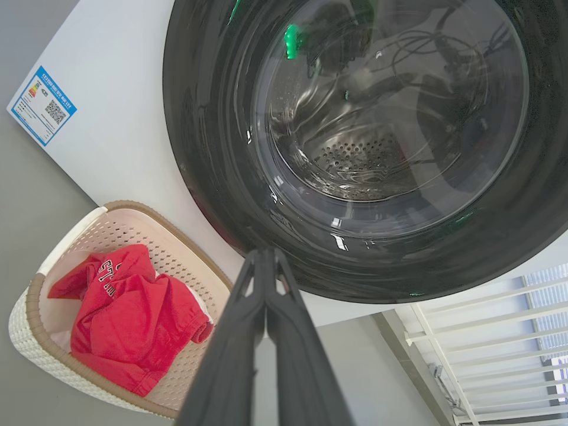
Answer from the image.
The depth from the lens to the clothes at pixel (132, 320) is 33.8 cm.
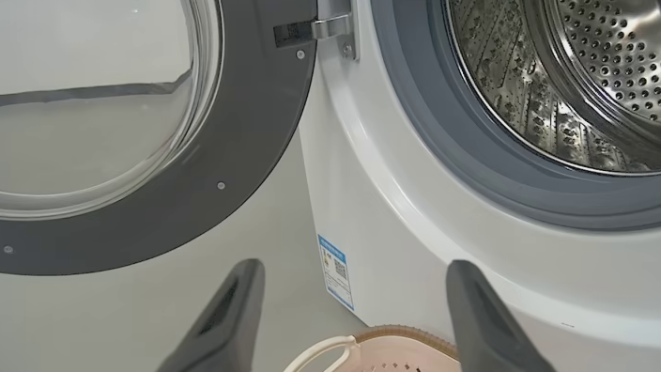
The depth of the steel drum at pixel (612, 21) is 51.8 cm.
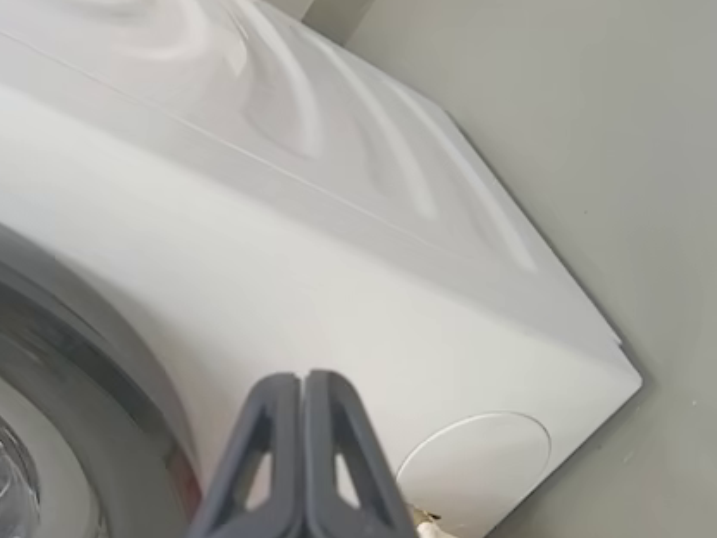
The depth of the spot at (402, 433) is 49.6 cm.
